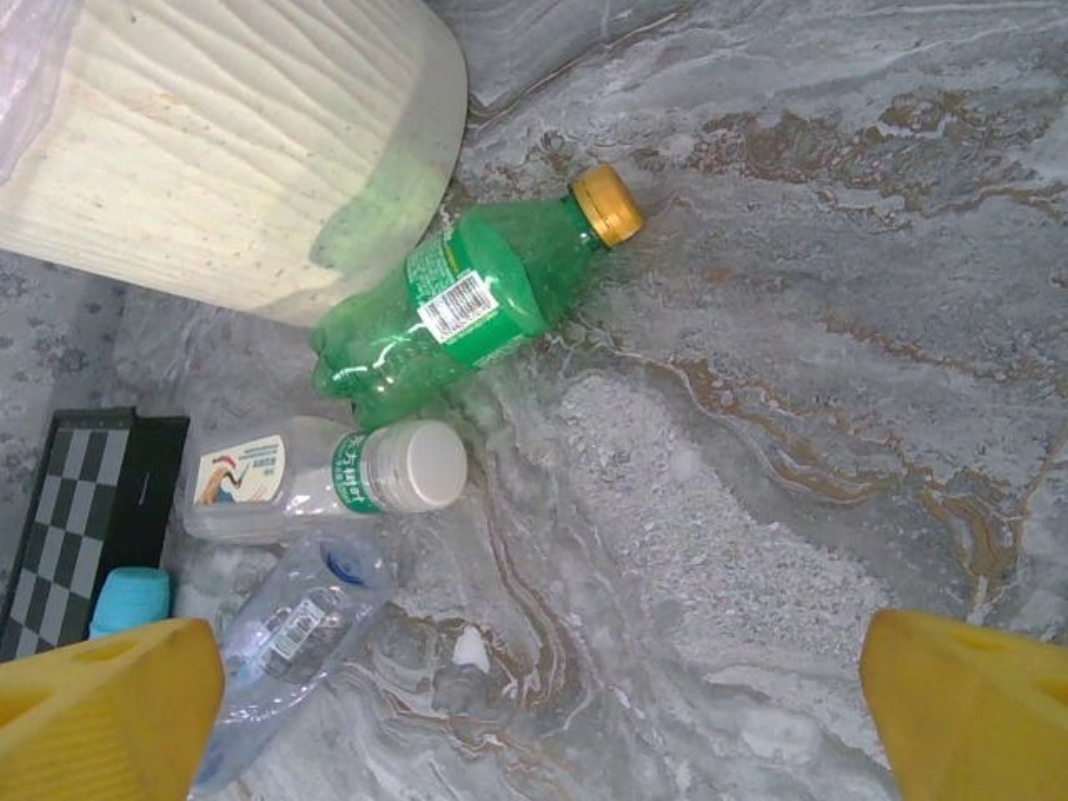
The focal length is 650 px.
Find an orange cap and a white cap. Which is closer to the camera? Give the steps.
Orange cap: pixel (608, 206), depth: about 25.3 cm
White cap: pixel (434, 464), depth: about 28.1 cm
Comparison: 25.3 < 28.1
Closer to the camera: orange cap
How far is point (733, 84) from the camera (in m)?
0.265
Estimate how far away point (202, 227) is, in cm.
30.2
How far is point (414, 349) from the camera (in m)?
0.276
